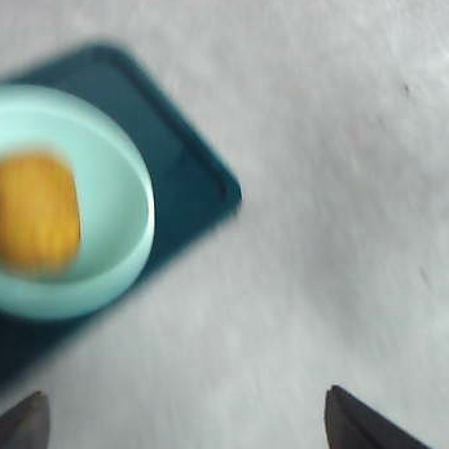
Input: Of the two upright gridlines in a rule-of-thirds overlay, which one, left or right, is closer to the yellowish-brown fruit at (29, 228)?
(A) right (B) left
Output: (B)
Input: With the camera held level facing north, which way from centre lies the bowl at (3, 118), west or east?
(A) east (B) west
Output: (B)
